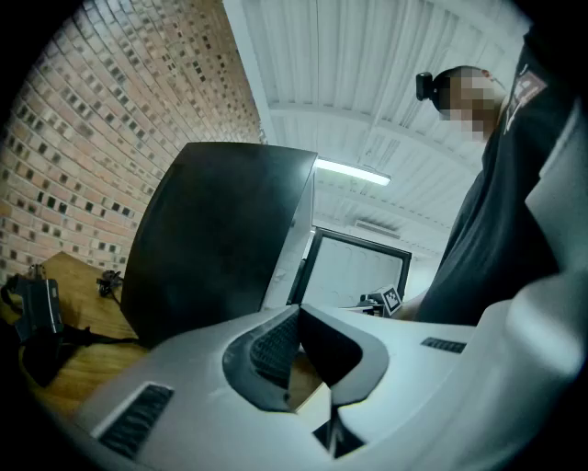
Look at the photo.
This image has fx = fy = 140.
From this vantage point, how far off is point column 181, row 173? Roughly 23.5 cm from the viewpoint.
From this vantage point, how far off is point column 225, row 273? Roughly 17.2 cm from the viewpoint.
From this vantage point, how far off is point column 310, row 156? Roughly 21.3 cm from the viewpoint.
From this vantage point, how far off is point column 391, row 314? Roughly 28.6 cm from the viewpoint.
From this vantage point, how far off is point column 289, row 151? Roughly 22.0 cm from the viewpoint.
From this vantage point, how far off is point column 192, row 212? Roughly 20.4 cm from the viewpoint.
